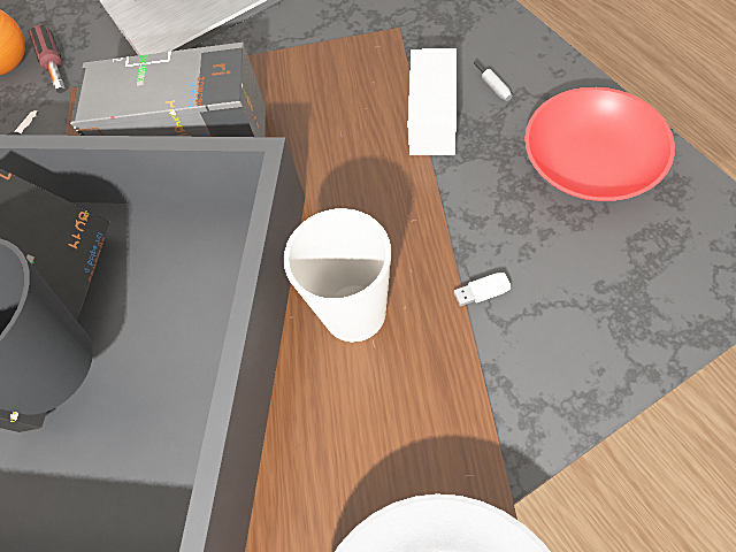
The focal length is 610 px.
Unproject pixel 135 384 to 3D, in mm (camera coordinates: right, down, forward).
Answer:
(-168, 78, 443)

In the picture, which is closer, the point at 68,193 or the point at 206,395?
the point at 206,395

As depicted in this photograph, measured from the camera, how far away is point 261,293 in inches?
15.72

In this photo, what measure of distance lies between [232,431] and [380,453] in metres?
0.103

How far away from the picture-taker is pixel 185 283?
18.78 inches

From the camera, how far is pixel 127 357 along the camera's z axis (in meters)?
0.453

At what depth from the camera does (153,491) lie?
1.333 ft

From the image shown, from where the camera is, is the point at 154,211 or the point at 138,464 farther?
the point at 154,211

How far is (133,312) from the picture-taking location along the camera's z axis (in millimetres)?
470

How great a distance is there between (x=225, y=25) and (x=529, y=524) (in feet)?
3.013

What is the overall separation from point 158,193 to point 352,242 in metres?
0.187

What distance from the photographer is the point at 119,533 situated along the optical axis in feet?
1.301

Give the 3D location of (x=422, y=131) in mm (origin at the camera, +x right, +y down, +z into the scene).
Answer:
(43, -115, 487)

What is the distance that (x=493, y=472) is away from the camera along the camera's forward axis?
1.290 feet

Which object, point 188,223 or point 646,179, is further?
point 188,223

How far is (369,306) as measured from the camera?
385 mm

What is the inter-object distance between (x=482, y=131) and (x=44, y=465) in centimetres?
42.0
